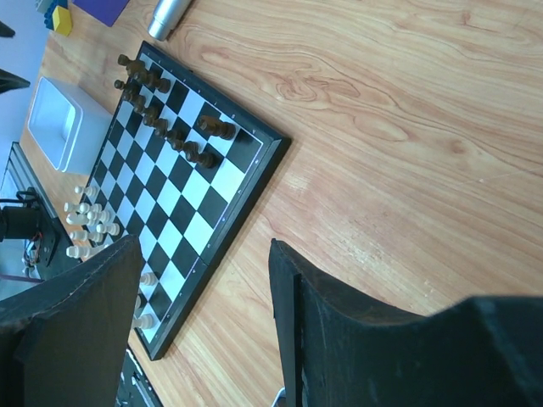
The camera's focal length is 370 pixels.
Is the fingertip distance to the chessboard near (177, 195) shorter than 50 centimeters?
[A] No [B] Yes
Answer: [B]
